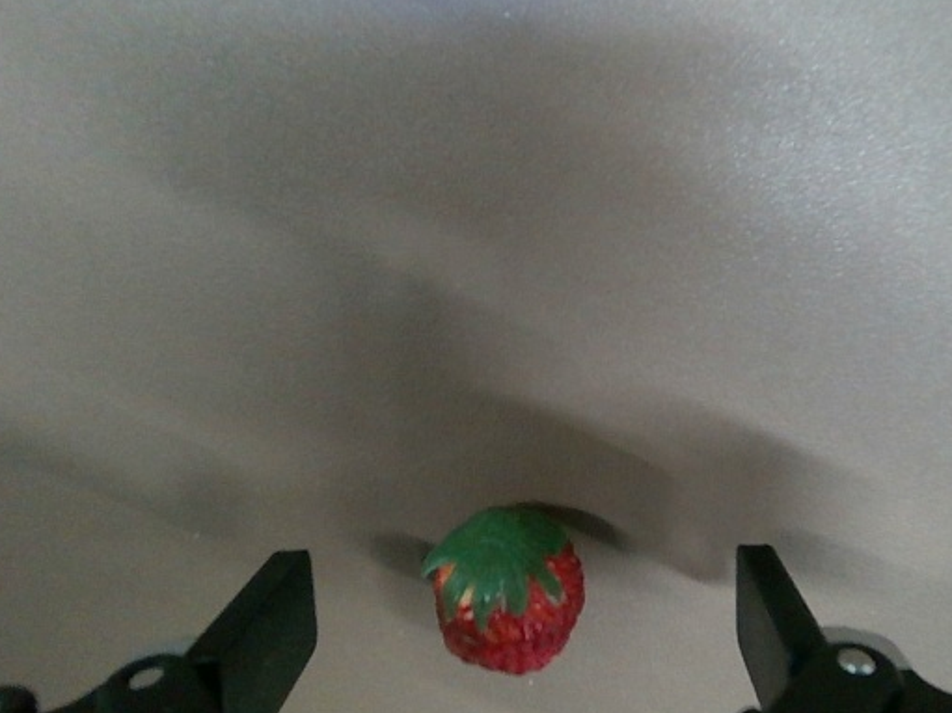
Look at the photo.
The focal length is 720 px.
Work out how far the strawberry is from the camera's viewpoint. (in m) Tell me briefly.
Seen from the camera, the strawberry lies at a depth of 0.142m.
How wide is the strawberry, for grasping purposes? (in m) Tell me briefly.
The span of the strawberry from edge to edge is 0.031m.
